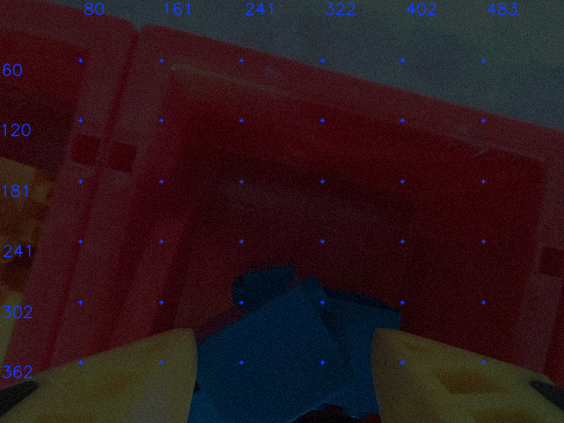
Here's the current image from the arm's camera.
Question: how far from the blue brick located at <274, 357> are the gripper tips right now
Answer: Approximately 5 millimeters.

